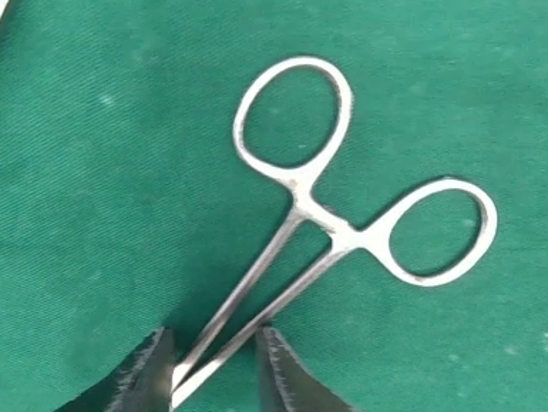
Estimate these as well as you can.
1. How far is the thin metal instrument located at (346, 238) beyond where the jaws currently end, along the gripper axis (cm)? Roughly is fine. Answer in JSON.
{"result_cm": 1}
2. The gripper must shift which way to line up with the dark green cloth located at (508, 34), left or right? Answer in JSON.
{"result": "right"}
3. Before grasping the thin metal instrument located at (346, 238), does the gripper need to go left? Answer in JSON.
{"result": false}
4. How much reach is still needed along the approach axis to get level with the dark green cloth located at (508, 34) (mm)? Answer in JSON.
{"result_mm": 27}
